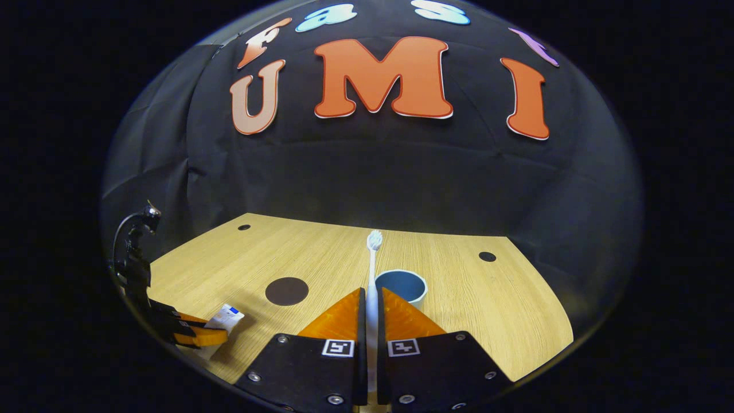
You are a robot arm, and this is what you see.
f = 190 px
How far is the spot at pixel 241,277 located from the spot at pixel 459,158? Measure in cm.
roughly 62.8cm

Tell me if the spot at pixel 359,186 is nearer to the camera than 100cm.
yes

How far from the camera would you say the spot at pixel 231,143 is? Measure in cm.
roughly 55.3cm

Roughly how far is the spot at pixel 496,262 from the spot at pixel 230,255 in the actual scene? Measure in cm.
roughly 73.0cm

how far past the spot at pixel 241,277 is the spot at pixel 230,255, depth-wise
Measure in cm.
roughly 8.1cm

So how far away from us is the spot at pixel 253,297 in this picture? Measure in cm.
roughly 27.3cm

